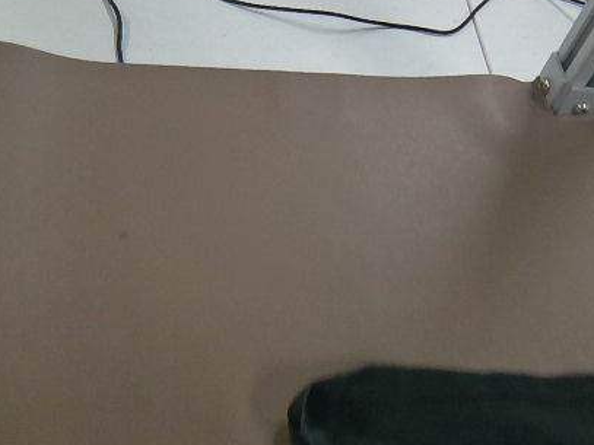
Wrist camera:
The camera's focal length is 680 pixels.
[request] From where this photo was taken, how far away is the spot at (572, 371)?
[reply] Approx. 12.4 inches
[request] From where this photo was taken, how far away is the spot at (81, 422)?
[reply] Approx. 10.9 inches
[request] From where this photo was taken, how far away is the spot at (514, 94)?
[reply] Approx. 16.4 inches
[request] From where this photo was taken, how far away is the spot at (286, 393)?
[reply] Approx. 11.6 inches
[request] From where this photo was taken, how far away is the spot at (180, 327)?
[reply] Approx. 12.0 inches
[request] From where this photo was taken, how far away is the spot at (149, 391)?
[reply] Approx. 11.3 inches
